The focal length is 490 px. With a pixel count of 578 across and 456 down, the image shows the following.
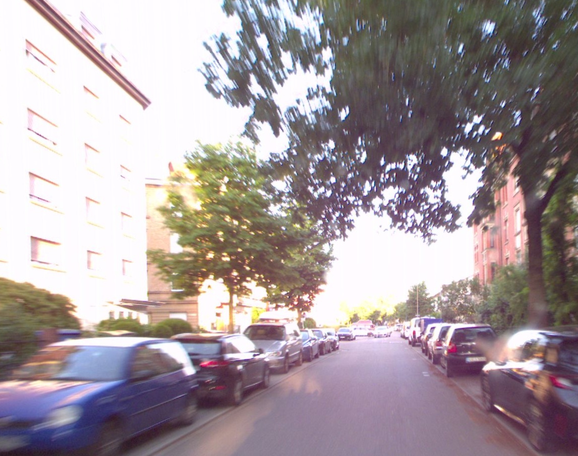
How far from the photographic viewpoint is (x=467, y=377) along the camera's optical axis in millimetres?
12268

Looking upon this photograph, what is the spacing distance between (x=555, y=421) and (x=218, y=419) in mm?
5851

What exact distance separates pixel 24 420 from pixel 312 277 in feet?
82.1

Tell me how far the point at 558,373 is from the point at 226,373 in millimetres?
6378

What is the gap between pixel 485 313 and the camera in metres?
25.6

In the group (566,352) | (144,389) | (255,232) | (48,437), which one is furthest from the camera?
(255,232)

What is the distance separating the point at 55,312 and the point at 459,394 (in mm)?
14577

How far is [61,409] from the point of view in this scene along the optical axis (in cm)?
547

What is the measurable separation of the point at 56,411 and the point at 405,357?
1803 cm

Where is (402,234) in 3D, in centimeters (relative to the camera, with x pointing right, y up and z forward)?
(306, -16, 1286)

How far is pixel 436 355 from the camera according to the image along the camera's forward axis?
1654 centimetres

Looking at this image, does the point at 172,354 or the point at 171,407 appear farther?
the point at 172,354

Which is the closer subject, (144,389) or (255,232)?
(144,389)

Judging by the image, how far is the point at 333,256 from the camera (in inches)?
1291

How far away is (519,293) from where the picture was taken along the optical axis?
15.1m

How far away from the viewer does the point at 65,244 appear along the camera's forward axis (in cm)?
2622

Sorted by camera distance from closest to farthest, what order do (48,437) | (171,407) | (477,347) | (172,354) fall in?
(48,437)
(171,407)
(172,354)
(477,347)

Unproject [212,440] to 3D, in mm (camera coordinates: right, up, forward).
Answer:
(-1070, -2963, 6787)

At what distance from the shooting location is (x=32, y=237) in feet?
79.7

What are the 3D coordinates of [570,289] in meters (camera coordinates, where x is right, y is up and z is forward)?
(8.24, -1.64, 12.99)

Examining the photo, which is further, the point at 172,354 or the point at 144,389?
the point at 172,354

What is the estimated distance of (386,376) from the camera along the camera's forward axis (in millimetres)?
13228

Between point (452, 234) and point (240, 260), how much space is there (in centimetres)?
870
